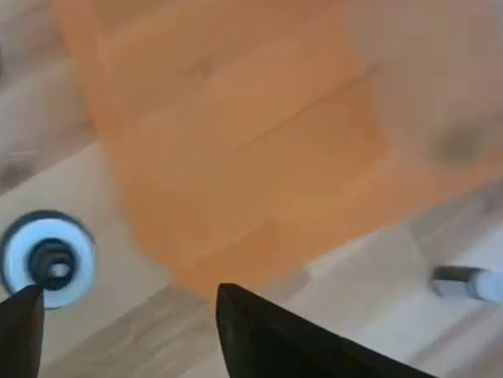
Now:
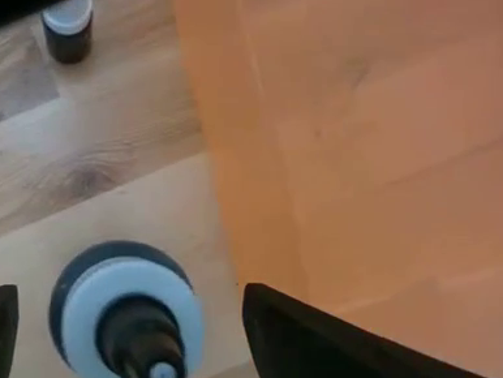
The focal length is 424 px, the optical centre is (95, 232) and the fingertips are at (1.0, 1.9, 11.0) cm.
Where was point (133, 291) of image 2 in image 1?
[44, 239]
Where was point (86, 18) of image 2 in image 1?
out of view
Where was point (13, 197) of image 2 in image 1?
out of view
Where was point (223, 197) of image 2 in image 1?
[116, 174]
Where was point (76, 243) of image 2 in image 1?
[7, 222]
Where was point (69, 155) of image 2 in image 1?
out of view
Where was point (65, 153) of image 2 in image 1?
out of view
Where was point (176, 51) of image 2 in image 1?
[67, 63]
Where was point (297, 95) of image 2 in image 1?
[163, 89]
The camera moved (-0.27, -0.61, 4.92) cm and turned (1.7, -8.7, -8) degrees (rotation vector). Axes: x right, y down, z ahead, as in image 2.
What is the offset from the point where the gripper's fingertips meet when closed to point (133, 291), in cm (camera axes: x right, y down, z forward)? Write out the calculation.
Match in image 1: (44, 239)
Lens distortion: small
Without the rotation = (44, 239) rotated by (-1.7, 8.7, 8) degrees = (107, 249)
Shift in y = 249 − 291 = -42 px
Pixels from centre = 249 − 232 = 17 px
Depth = (focal length × move down − pixels from centre × move ahead) ÷ shift = (424 × (-0.61) − 17 × 4.92) ÷ (-42) = (-258.64 − 83.64) ÷ (-42) = -342.28 ÷ (-42) = 8.1 cm
Right of the camera = (x − centre x) × depth ÷ focal length = (133 − 95) × 8.1 ÷ 424 = 0.7 cm
Down from the camera = (y − centre y) × depth ÷ focal length = (291 − 232) × 8.1 ÷ 424 = 1.1 cm
Offset = (right, down, depth) − fingertips = (0.7, 1.1, 8.1) − (1.0, 1.9, 11.0) = (-0.3, -0.8, -2.9) cm
Between the fingers? maybe
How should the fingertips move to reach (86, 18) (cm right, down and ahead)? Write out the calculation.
Match in image 1: out of view, so can't triangulate
Estimated depth ≈ 14.4 cm
Right of the camera = (x − centre x) × depth ÷ focal length = (86 − 95) × 14.4 ÷ 424 = -0.3 cm
Down from the camera = (y − centre y) × depth ÷ focal length = (18 − 232) × 14.4 ÷ 424 = -7.3 cm
Offset = (right, down, depth) − fingertips = (-0.3, -7.3, 14.4) − (1.0, 1.9, 11.0) = (-1.3, -9.2, 3.4) cm
Between the fingers? no
